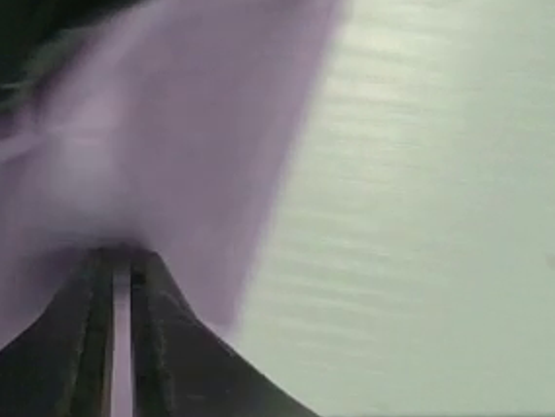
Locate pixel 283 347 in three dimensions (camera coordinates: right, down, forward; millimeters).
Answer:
(0, 28, 174)

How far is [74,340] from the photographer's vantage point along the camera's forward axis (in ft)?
0.324

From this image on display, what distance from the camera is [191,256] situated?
6.16 inches

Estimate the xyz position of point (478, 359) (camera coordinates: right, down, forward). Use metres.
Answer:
(0.041, 0.031, 0.188)

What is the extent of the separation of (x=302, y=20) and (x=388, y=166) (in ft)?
0.110

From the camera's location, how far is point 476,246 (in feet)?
0.559

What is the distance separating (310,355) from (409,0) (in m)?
0.076

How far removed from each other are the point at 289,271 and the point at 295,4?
0.053 meters

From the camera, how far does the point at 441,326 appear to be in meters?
0.180

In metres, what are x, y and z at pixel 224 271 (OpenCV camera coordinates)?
(-0.010, 0.012, 0.160)

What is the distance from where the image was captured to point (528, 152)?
16.1cm

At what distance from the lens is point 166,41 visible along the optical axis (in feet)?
0.436

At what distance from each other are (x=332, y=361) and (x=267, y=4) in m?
0.080

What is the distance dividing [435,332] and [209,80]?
76 mm

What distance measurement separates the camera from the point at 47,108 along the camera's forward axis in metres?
0.131

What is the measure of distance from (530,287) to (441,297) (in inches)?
0.72

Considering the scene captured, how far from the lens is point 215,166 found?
14.8cm

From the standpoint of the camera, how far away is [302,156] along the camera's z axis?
151mm
